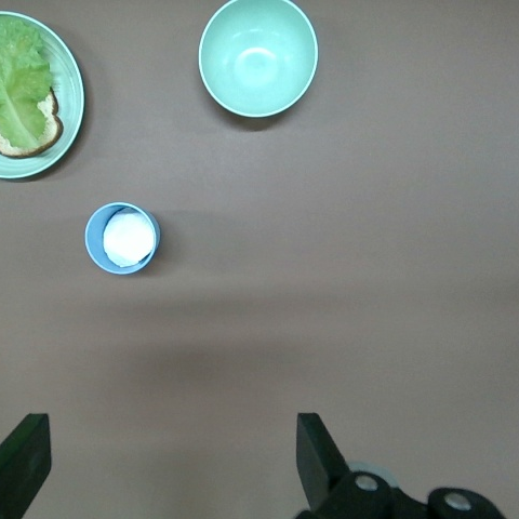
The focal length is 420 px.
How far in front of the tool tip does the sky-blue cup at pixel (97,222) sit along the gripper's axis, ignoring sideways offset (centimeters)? 34.5 cm along the approach axis.
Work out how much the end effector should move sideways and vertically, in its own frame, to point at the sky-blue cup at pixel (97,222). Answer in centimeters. Go 11.4 cm to the left and 8.3 cm up.
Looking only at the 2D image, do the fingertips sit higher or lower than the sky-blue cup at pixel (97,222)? The fingertips are lower in the 2D image.
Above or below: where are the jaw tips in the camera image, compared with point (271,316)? The jaw tips appear below point (271,316) in the camera image.
